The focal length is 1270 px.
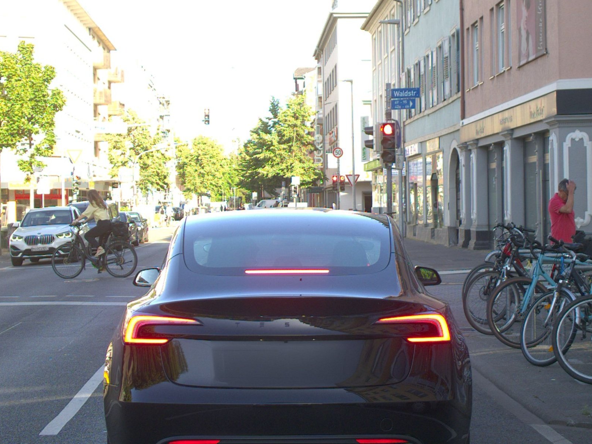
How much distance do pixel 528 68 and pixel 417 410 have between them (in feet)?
88.2

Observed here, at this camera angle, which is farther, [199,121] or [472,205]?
[199,121]

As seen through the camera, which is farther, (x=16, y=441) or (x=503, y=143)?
(x=503, y=143)

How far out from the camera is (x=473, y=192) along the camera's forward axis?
3926 cm

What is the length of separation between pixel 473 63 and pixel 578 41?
42.3 ft

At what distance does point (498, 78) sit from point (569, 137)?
854cm

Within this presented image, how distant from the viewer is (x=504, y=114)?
114ft

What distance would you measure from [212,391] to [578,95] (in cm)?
2257

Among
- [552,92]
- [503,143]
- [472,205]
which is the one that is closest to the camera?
[552,92]

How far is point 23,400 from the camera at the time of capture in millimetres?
9653

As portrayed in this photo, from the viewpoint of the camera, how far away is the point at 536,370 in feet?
36.4

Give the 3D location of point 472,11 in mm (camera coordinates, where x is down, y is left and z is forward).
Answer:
(-6509, -5491, 39426)

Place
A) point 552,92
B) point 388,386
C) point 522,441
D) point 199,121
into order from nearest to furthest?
point 388,386 → point 522,441 → point 552,92 → point 199,121

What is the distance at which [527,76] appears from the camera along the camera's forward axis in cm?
3171

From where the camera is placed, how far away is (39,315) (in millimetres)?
17300

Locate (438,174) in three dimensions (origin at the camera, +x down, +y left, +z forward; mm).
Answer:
(-1829, -5462, 48772)

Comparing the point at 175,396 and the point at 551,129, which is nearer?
the point at 175,396

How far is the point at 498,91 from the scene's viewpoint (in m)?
35.7

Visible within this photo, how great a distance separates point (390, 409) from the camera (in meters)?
5.74

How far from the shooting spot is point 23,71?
44386 mm

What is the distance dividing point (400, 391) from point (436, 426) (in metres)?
0.23

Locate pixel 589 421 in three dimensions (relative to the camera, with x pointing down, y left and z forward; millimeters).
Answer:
(1336, -1986, 8587)

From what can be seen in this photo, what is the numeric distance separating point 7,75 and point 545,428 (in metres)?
38.6
